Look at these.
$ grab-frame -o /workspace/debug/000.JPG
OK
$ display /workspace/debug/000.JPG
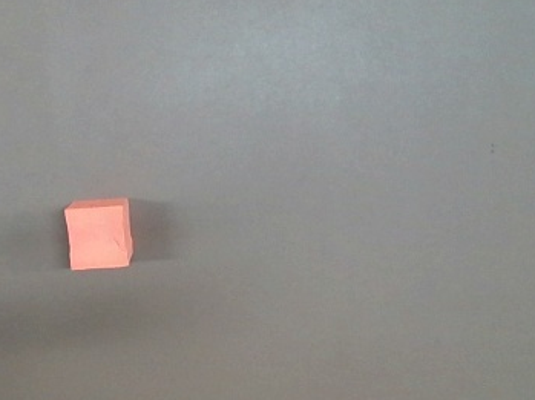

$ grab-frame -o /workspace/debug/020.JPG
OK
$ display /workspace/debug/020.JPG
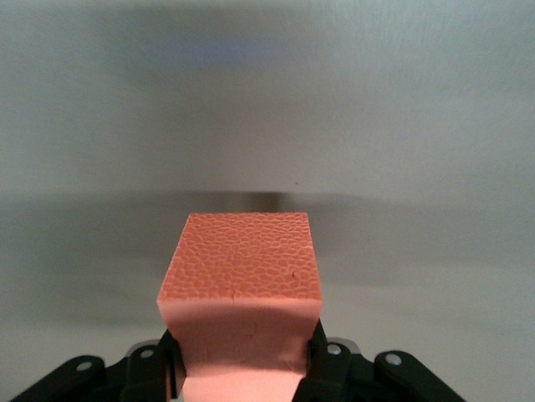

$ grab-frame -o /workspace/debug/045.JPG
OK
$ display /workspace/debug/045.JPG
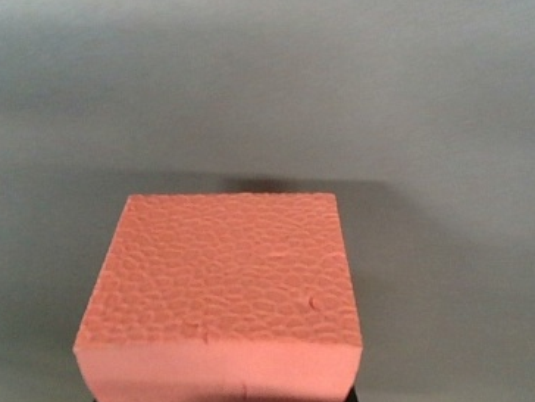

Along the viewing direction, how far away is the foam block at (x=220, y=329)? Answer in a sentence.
The foam block at (x=220, y=329) appears at a camera distance of 12.0 cm.
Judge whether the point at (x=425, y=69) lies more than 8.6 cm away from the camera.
yep
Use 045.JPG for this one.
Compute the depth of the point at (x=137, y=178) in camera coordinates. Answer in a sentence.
The point at (x=137, y=178) is at a depth of 22.2 cm.
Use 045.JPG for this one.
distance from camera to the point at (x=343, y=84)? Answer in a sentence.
Along the camera's viewing axis, the point at (x=343, y=84) is 19.6 cm out.
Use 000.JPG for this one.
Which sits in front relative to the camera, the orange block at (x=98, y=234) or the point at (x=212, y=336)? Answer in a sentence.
From the camera's viewpoint, the closer of the orange block at (x=98, y=234) and the point at (x=212, y=336) is the orange block at (x=98, y=234).
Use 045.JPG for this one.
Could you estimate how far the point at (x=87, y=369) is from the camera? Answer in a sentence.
From the lens, the point at (x=87, y=369) is about 11.9 cm away.
